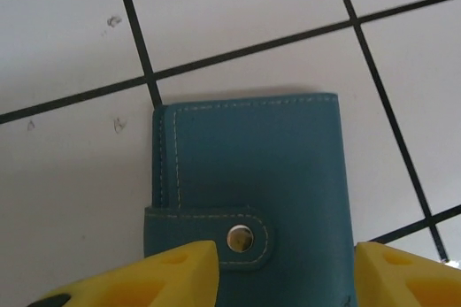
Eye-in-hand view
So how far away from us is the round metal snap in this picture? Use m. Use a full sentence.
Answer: Along the camera's viewing axis, the round metal snap is 0.133m out.
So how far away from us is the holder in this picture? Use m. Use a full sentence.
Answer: Along the camera's viewing axis, the holder is 0.142m out.
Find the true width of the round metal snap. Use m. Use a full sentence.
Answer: Measured across, the round metal snap comes to 0.010m.
